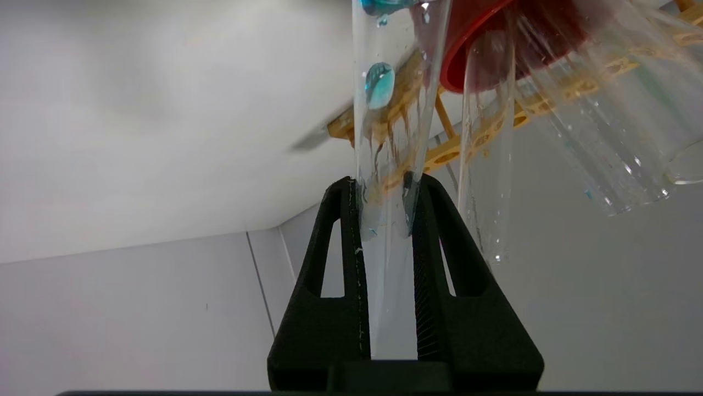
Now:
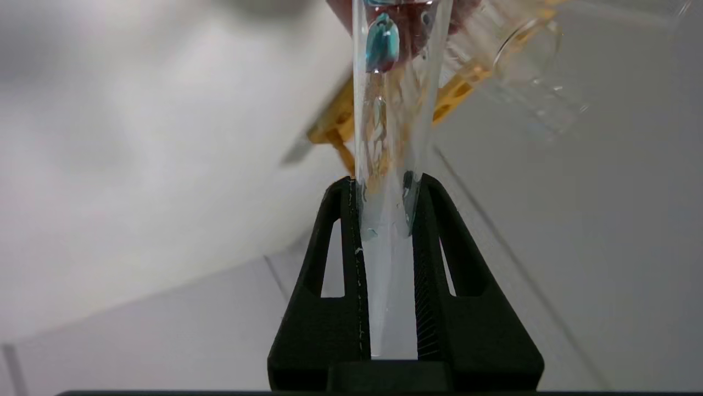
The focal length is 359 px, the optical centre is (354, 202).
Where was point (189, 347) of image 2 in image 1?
[153, 311]
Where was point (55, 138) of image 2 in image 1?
[56, 80]
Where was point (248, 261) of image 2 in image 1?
[231, 233]
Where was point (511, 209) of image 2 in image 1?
[512, 246]
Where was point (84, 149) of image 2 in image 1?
[87, 98]
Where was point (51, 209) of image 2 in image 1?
[35, 152]
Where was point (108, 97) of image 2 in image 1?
[127, 48]
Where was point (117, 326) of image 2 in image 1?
[82, 275]
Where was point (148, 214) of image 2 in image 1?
[140, 174]
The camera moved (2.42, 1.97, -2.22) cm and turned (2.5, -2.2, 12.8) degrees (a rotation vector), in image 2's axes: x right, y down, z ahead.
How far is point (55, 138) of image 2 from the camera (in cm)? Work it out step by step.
In image 1: (56, 80)
Lens distortion: small
Corrected for the turn = (56, 80) rotated by (-2.5, 2.2, -12.8) degrees = (64, 165)
Parallax in y = 165 - 138 = 27 px
Pixels from centre = 165 - 202 = -37 px
Depth = (focal length · move down - pixels from centre · move ahead) / parallax = (359 · 1.97 - (-37) · (-2.22)) / 27 = (707.23 - 82.14) / 27 = 625.09 / 27 = 23.2 cm
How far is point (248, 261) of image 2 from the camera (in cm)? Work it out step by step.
In image 1: (231, 233)
Lens distortion: small
Corrected for the turn = (231, 233) rotated by (-2.5, 2.2, -12.8) degrees = (257, 273)
Parallax in y = 273 - 261 = 12 px
Pixels from centre = 273 - 202 = 71 px
Depth = (focal length · move down - pixels from centre · move ahead) / parallax = (359 · 1.97 - 71 · (-2.22)) / 12 = (707.23 - (-157.62)) / 12 = 864.85 / 12 = 72.1 cm
